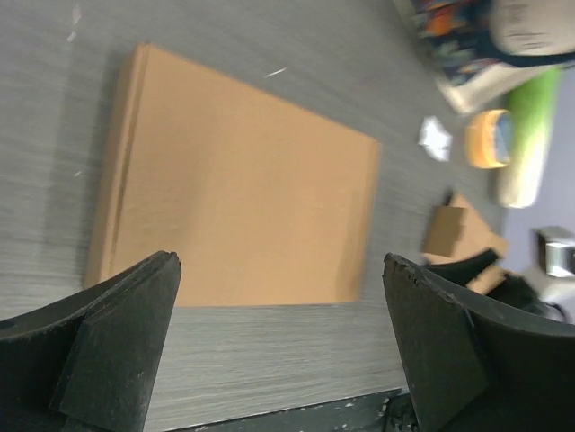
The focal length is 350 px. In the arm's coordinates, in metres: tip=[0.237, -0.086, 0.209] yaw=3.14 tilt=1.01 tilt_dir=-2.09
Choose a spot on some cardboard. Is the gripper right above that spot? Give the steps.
Cardboard: at (226, 175)
Going straight down, the gripper lands at: (166, 236)
Error right in the image ≈ 0.048 m
Error up in the image ≈ 0.045 m
Image right, in the arm's axes = (cos(yaw), sin(yaw)) = (cos(3.14), sin(3.14)) = (-1.000, 0.002)
Image up, in the arm's axes = (-sin(yaw), cos(yaw)) = (-0.002, -1.000)
Move = error right × image right + error up × image up = 0.048 × (-1.000, 0.002) + 0.045 × (-0.002, -1.000) = (-0.048, -0.045) m
Goal = tip + move = (0.237, -0.086) + (-0.048, -0.045) = (0.189, -0.131) m
Distance to move = √((-0.048)² + (-0.045)²) = 0.066 m
Lined up (within 0.02 m)? 0.066 ≥ 0.02, so no
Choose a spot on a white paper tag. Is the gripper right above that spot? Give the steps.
White paper tag: at (526, 27)
Going straight down, the gripper lands at: (166, 236)
Error right in the image ≈ 0.361 m
Error up in the image ≈ 0.216 m
Image right, in the arm's axes = (cos(yaw), sin(yaw)) = (cos(3.14), sin(3.14)) = (-1.000, 0.002)
Image up, in the arm's axes = (-sin(yaw), cos(yaw)) = (-0.002, -1.000)
Move = error right × image right + error up × image up = 0.361 × (-1.000, 0.002) + 0.216 × (-0.002, -1.000) = (-0.361, -0.215) m
Goal = tip + move = (0.237, -0.086) + (-0.361, -0.215) = (-0.124, -0.301) m
Distance to move = √((-0.361)² + (-0.215)²) = 0.420 m
Lined up (within 0.02 m)? 0.420 ≥ 0.02, so no
